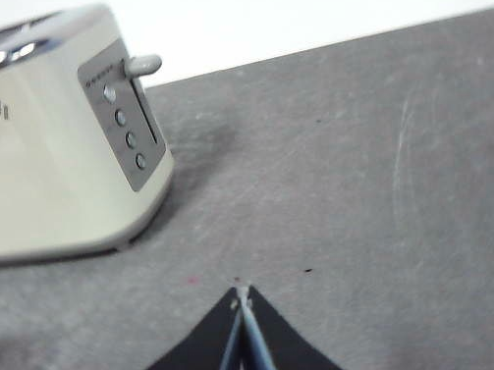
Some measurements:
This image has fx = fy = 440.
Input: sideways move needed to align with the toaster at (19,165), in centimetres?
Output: left 16.7 centimetres
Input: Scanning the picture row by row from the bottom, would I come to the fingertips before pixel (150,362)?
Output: no
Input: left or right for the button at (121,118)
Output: left
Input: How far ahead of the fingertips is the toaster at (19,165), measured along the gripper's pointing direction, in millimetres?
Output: approx. 219 millimetres
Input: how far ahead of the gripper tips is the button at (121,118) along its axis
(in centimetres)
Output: approx. 26.4 centimetres
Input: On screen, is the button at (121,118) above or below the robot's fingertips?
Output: above
